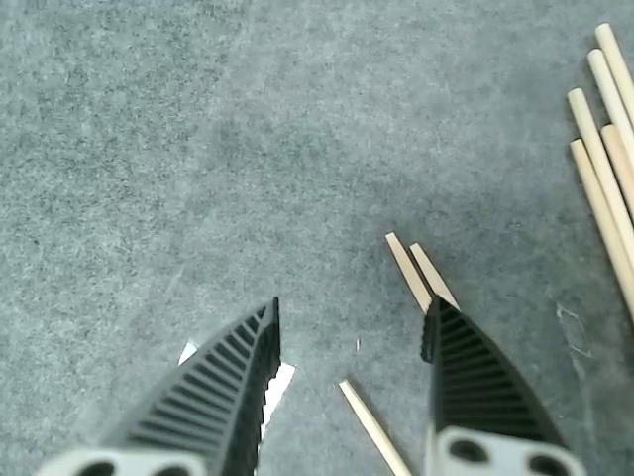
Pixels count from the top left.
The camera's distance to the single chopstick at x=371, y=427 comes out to 18.7 centimetres.
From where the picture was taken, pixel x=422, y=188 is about 19.4 centimetres away.
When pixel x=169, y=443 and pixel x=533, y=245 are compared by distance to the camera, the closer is pixel x=169, y=443.
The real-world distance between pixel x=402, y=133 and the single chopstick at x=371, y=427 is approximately 12.6 centimetres.
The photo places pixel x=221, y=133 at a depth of 20.5 centimetres.
